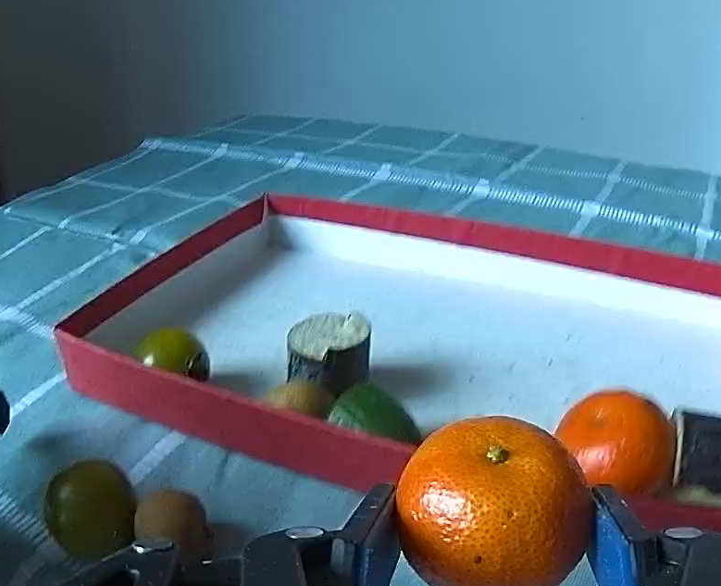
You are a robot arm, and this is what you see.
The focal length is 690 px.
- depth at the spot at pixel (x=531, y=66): 860 millimetres
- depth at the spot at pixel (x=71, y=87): 1034 millimetres
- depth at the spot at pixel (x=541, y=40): 843 millimetres
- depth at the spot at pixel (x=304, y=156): 635 millimetres
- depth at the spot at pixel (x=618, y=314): 353 millimetres
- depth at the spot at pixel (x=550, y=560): 108 millimetres
